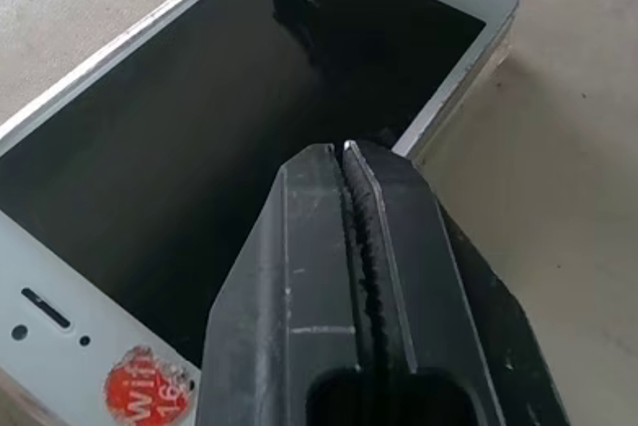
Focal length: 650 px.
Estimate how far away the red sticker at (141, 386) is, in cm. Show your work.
Real size: about 1.1 cm
Endpoints: (118, 363), (177, 422)
Apparent size = sqrt((177 - 118)^2 + (422 - 363)^2) = 83 px
Distance = focal length * real size / apparent size = 650 * 1.1 / 83 = 8.6 cm
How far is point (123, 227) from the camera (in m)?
0.100
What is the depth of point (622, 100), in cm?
14.4
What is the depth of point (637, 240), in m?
0.120
